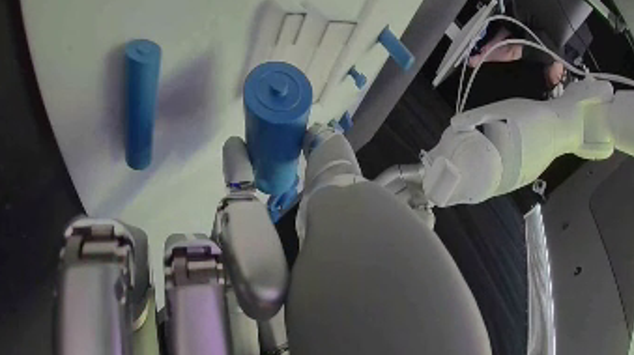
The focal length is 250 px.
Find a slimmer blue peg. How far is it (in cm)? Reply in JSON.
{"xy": [137, 99], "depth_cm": 8.4}
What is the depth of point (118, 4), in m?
0.066
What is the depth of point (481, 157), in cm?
28.1
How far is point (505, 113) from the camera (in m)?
0.276
